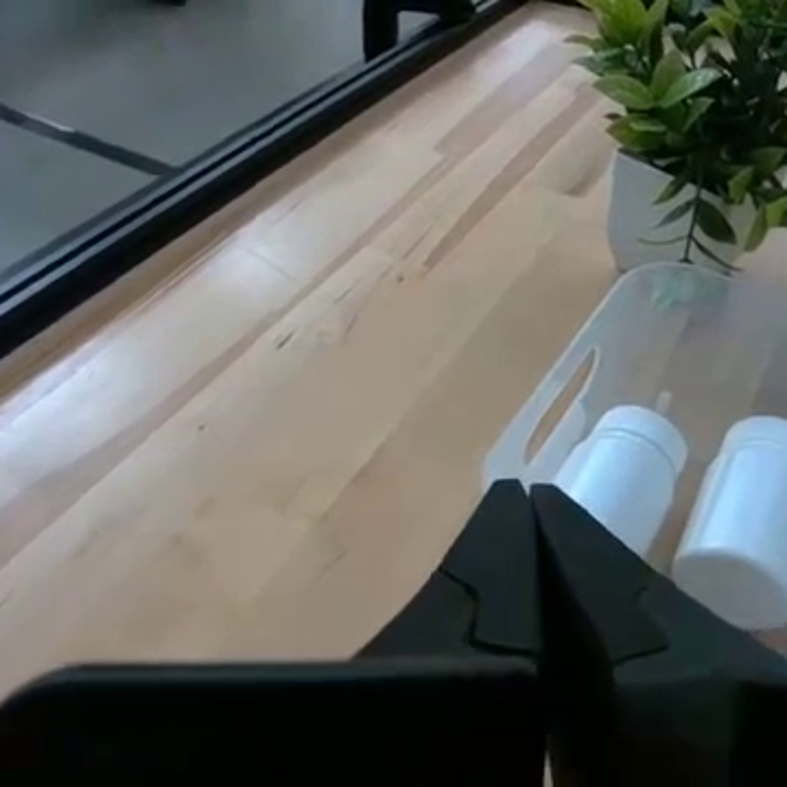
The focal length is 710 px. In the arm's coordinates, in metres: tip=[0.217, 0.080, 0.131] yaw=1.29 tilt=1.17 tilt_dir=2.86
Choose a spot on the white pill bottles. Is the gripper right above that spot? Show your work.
White pill bottles: at (748, 521)
Going straight down, the gripper lands: below the picture
Offset right in the picture ≈ 0.082 m
Offset up in the picture ≈ 0.075 m
Picture right, in the arm's axes = (cos(yaw), sin(yaw)) = (cos(1.29), sin(1.29)) = (0.277, 0.961)
Picture up, in the arm's axes = (-sin(yaw), cos(yaw)) = (-0.961, 0.277)
Move = offset right × picture right + offset up × picture up = 0.082 × (0.277, 0.961) + 0.075 × (-0.961, 0.277) = (-0.049, 0.100) m
Goal = tip + move = (0.217, 0.080) + (-0.049, 0.100) = (0.168, 0.180) m
Distance to move = √((-0.049)² + 0.100²) = 0.111 m
Lined up (within 0.02 m)? 0.111 ≥ 0.02, so no
